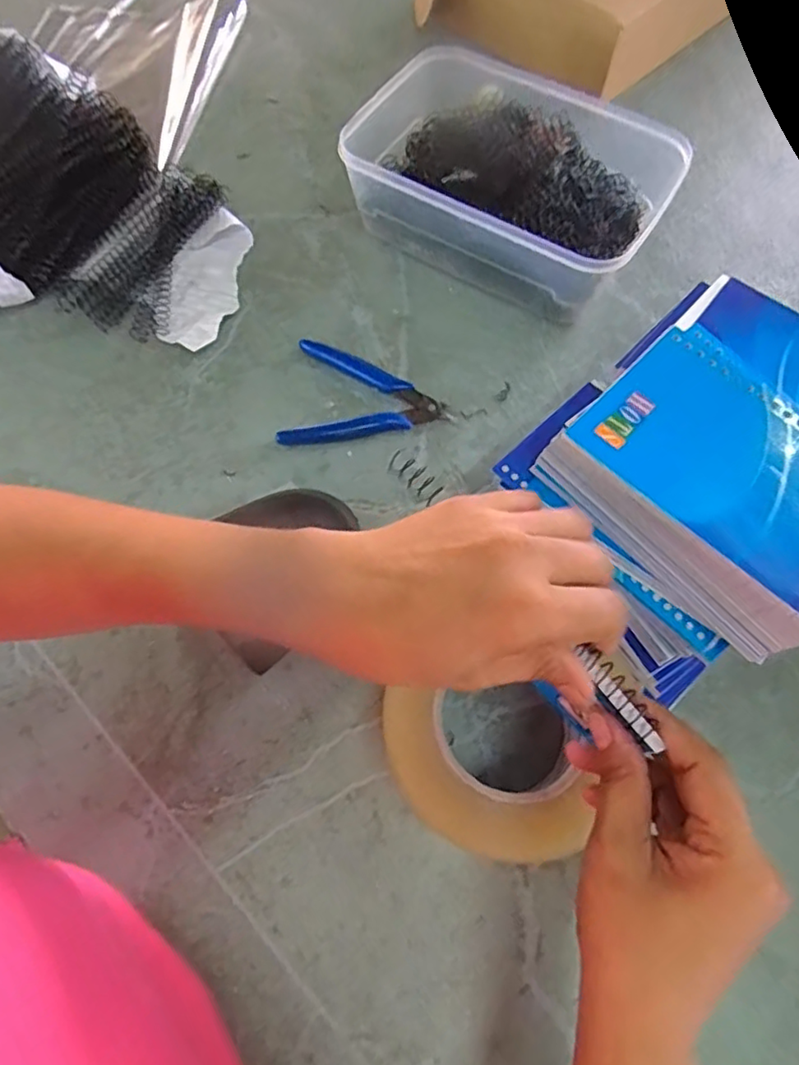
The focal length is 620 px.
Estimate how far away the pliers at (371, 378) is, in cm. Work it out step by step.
Opposite edges: (276, 440), (449, 414)
Real span across the line of sight ≈ 12.6 cm
Span in pixels = √((449 - 276)² + (440 - 414)²) = 175 px
Distance = focal length · real span / span in pixels = 620 · 12.6 / 175 = 44.6 cm
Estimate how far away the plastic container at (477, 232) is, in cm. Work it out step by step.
Opposite edges: (354, 115), (647, 240)
Real span across the line of sight ≈ 25.2 cm
Span in pixels = √((647 - 354)² + (240 - 115)²) = 319 px
Distance = focal length · real span / span in pixels = 620 · 25.2 / 319 = 49.0 cm
